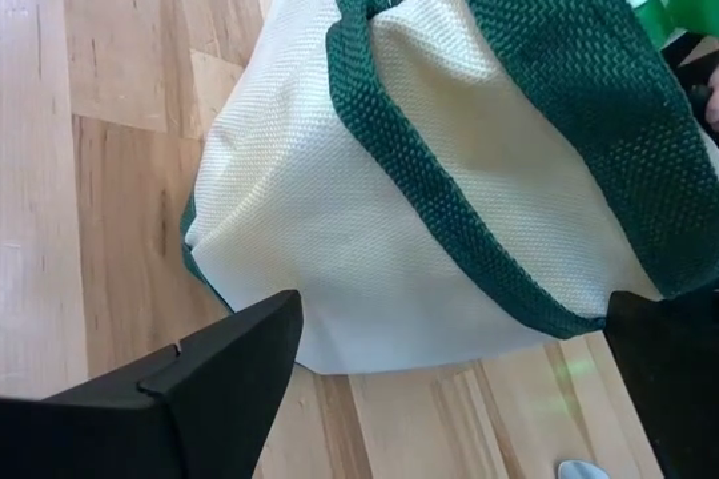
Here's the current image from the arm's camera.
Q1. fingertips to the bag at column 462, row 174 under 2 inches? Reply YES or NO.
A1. YES.

